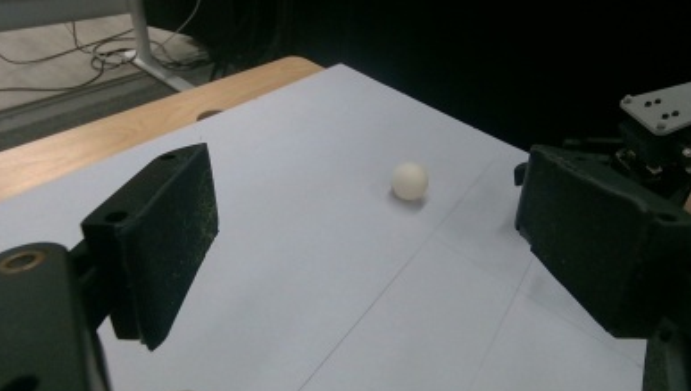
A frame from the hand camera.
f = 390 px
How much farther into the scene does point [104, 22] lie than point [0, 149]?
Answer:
956 millimeters
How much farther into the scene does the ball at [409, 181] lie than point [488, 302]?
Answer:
59 millimeters
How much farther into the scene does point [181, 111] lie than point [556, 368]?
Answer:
225 millimeters
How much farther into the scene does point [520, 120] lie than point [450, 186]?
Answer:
677 millimeters
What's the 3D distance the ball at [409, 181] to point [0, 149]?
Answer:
1637 millimeters
